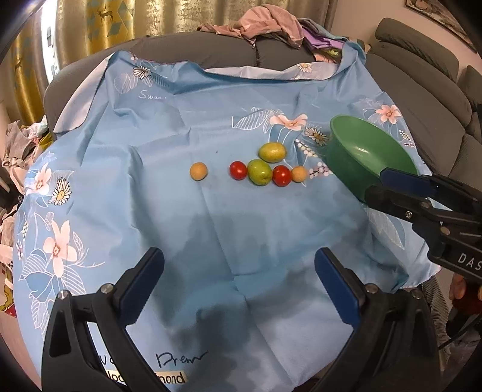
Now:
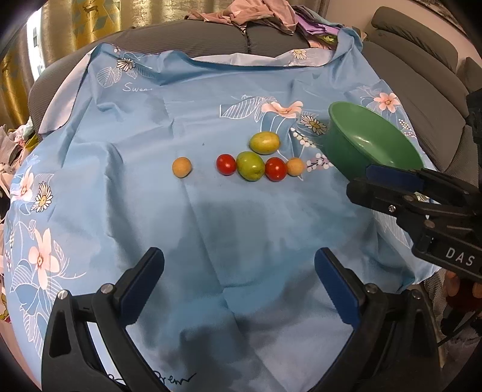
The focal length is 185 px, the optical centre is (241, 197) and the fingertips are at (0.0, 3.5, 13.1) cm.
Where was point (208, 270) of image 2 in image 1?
[221, 260]
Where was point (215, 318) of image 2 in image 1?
[228, 299]
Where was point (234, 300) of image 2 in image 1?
[243, 285]
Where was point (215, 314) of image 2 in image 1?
[228, 296]
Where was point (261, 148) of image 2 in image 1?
[269, 157]
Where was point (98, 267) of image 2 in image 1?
[119, 257]
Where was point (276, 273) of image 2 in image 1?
[280, 265]
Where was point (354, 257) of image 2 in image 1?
[349, 255]
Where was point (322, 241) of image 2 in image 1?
[321, 240]
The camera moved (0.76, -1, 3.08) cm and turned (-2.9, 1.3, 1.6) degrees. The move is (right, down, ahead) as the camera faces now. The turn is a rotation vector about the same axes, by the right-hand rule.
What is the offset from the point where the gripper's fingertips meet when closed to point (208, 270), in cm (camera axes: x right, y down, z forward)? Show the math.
Same point in image 1: (221, 260)
Lens distortion: small
With the camera's turn undone = (221, 260) rotated by (2.9, -1.3, -1.6) degrees = (219, 250)
Shift in y = 250 - 270 = -20 px
Pixels from centre = 250 - 197 = 53 px
Depth = (focal length * move down - pixels from centre * move ahead) / shift = (185 * (-1) - 53 * 3.08) / (-20) = (-185 - 163.24) / (-20) = -348.24 / (-20) = 17.4 cm
Right of the camera ≈ -3.4 cm
Down from the camera ≈ 7.4 cm
Offset = (right, down, depth) - fingertips = (-3.4, 7.4, 17.4) - (0.0, 3.5, 13.1) = (-3.4, 3.9, 4.3) cm
Between the fingers? no
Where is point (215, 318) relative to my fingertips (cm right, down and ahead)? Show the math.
Same point in image 1: (228, 299)
Lens distortion: too large to triangulate
Estimated depth ≈ 12.0 cm
Right of the camera ≈ -2.0 cm
Down from the camera ≈ 9.4 cm
Offset = (right, down, depth) - fingertips = (-2.0, 9.4, 12.0) - (0.0, 3.5, 13.1) = (-2.0, 5.9, -1.1) cm
Between the fingers? no
